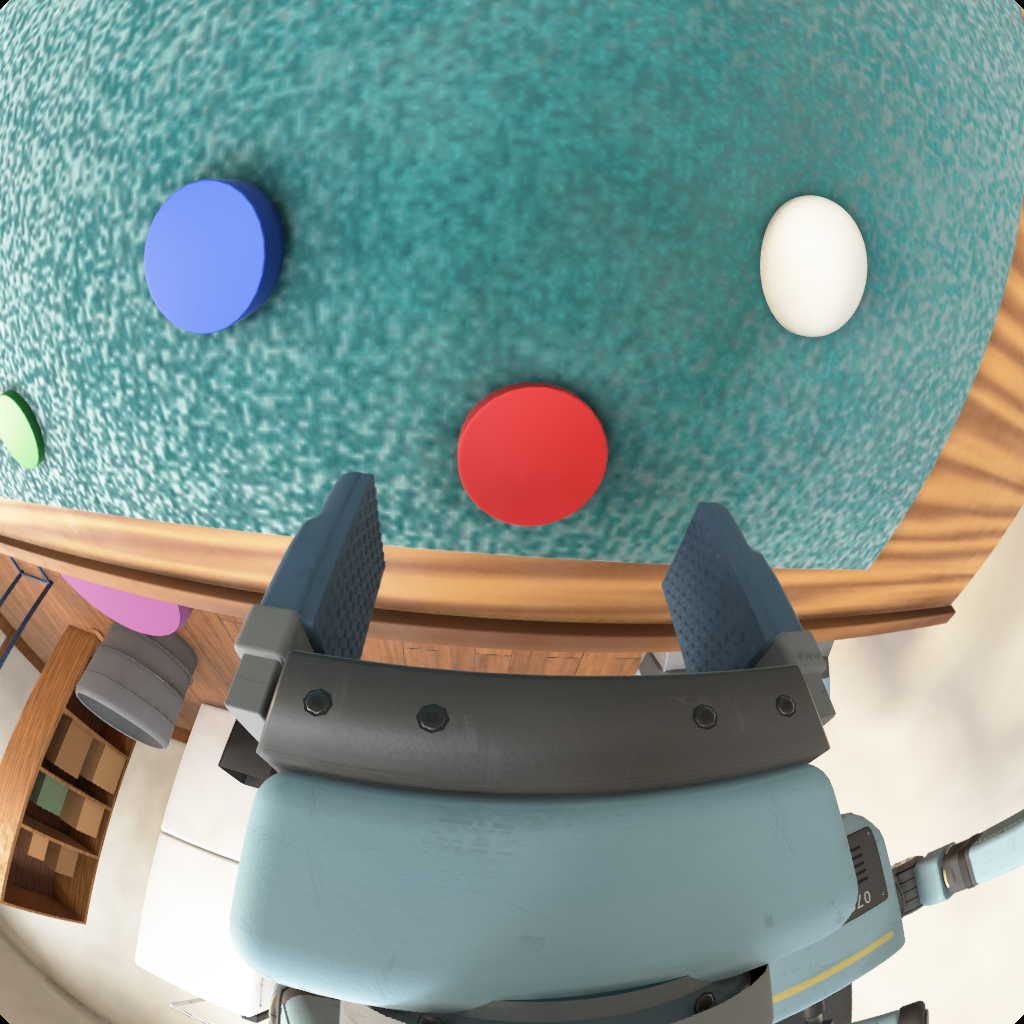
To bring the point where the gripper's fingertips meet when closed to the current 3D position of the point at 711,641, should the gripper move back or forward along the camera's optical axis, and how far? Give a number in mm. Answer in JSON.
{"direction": "back", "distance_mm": 26}

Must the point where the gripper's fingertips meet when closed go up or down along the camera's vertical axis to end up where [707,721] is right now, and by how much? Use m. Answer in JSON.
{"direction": "down", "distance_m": 0.026}

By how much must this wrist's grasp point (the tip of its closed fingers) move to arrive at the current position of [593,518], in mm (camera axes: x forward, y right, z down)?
(71, 31, -4)

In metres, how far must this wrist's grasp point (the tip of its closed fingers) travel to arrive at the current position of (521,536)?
0.078

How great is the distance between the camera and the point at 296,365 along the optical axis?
0.499ft

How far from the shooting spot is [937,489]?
0.202 metres

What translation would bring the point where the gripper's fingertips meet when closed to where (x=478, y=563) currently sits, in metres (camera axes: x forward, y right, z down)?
(0.105, -0.026, 0.021)

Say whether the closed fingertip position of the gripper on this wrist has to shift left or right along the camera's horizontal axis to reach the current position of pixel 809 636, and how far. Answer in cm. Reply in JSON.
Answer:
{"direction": "right", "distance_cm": 6.1}

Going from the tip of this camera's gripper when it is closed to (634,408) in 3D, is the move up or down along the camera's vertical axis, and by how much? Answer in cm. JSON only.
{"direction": "up", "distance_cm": 4.9}

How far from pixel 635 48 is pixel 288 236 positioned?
5.43 inches

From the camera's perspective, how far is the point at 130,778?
2.151m

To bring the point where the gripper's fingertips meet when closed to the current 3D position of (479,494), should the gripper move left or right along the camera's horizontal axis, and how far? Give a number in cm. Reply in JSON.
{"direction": "left", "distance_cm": 2.0}

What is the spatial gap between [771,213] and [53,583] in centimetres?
315.5

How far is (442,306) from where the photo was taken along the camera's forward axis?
14.1 centimetres

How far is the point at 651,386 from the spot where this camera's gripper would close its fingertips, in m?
0.080

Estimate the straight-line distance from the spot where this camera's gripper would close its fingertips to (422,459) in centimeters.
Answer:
7.4

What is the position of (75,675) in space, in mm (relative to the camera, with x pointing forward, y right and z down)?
(1532, -2667, 999)

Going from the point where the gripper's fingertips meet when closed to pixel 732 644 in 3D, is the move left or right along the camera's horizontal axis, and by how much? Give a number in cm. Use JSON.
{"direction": "right", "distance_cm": 4.8}

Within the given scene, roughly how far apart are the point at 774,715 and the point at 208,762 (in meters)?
2.987

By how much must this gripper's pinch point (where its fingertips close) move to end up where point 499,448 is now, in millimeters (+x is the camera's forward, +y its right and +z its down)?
(33, -12, -32)
